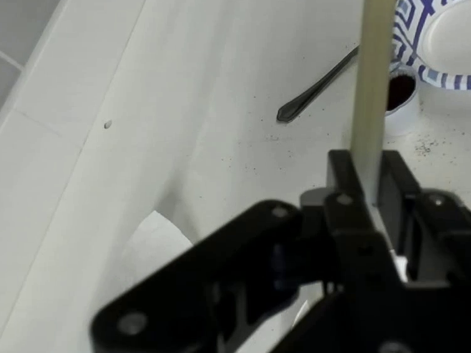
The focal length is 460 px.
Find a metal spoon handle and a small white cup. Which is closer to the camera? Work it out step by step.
Metal spoon handle: pixel (296, 104), depth ≈ 46.6 cm
Small white cup: pixel (402, 117), depth ≈ 37.1 cm
Depths: 37.1 < 46.6
Closer: small white cup
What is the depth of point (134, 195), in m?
0.51
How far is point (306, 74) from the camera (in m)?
0.48
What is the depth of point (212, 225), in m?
0.44
